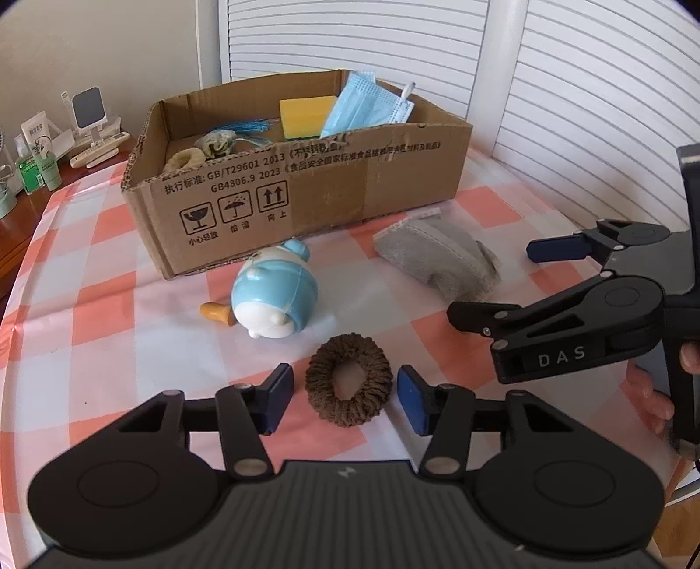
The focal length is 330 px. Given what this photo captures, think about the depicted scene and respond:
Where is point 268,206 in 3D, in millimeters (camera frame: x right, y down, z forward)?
(-48, -53, 194)

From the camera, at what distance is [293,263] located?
0.524 ft

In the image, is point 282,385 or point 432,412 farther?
point 282,385

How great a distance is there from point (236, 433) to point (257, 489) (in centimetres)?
2.2

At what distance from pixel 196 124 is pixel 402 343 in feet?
1.14

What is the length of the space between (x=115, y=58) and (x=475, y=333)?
3.102ft

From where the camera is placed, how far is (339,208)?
0.22 m

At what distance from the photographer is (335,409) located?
139mm

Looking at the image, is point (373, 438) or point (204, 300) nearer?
point (373, 438)

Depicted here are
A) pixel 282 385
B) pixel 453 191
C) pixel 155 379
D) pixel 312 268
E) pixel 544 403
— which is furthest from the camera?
pixel 453 191

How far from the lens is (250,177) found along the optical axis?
6.83 inches

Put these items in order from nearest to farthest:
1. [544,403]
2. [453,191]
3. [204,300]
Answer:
[544,403] → [204,300] → [453,191]

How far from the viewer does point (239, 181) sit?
172 mm

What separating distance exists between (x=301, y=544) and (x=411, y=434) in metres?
0.12

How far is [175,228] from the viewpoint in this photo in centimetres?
17.2

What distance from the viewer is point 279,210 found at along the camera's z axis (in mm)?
200

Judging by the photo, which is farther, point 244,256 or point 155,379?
point 244,256

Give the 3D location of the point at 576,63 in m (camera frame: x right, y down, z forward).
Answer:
(0.267, -0.266, 0.236)

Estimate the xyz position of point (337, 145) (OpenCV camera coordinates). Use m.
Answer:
(-0.006, -0.089, 0.183)

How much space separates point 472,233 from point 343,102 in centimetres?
14.8

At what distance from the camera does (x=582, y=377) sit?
0.531 feet

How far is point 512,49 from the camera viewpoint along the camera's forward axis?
10.97 inches

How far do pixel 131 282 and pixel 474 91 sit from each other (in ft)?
1.45
